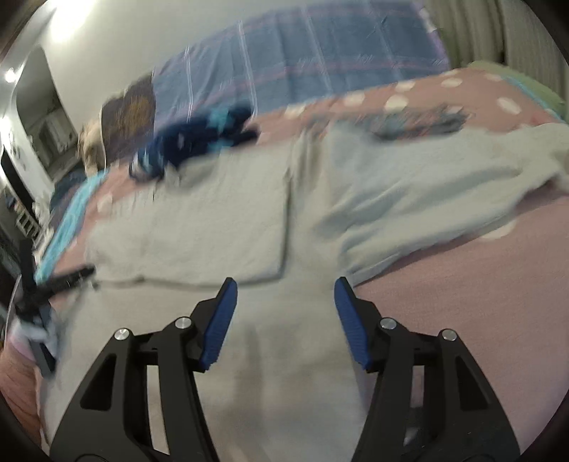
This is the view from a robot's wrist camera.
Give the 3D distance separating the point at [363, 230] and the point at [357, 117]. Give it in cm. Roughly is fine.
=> 19 centimetres
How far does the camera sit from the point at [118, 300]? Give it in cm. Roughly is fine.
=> 18 centimetres
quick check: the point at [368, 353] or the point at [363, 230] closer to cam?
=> the point at [368, 353]
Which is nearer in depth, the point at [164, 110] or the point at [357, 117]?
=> the point at [357, 117]
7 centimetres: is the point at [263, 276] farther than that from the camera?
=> yep
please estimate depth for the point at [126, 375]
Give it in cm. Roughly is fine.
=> 4 centimetres
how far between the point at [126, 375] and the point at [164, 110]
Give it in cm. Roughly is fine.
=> 118 centimetres
